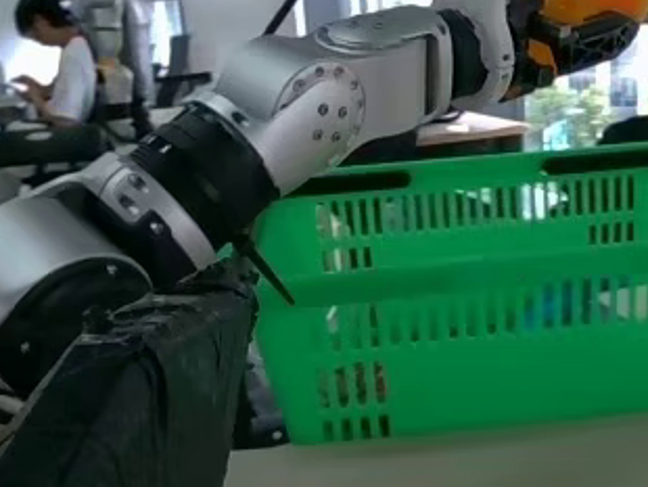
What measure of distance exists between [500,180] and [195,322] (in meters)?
0.680

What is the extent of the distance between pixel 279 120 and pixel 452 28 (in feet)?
0.335

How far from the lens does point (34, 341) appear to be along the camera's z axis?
30.6 cm

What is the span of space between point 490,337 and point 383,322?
0.070m

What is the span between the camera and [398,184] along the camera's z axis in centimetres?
75.2

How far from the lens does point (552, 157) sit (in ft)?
2.405

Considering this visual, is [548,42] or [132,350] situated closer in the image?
[132,350]

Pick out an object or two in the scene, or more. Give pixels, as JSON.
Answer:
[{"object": "green basket", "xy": [542, 287]}]

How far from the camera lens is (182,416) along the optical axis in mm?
80

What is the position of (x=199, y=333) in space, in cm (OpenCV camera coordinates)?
(-1.2, 0.9, 8.5)

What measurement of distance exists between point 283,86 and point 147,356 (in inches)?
11.07

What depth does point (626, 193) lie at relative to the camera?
730 mm

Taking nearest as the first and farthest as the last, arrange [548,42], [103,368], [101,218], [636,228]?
[103,368] → [101,218] → [548,42] → [636,228]

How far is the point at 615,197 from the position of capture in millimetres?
733

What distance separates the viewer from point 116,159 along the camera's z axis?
14.01 inches

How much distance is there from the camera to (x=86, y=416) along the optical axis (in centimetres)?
6.7

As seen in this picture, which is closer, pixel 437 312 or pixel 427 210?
pixel 437 312

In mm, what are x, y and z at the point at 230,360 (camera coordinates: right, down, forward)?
(-10, 13, 96)
